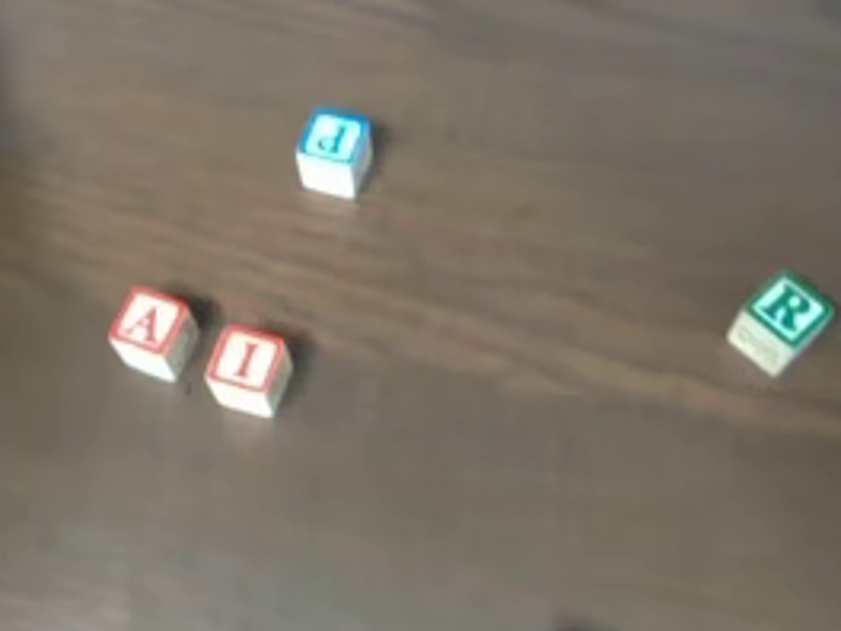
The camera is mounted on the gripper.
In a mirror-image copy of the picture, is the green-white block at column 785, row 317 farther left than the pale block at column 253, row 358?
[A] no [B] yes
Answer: B
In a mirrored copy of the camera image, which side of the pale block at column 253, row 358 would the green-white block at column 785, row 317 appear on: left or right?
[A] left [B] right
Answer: A
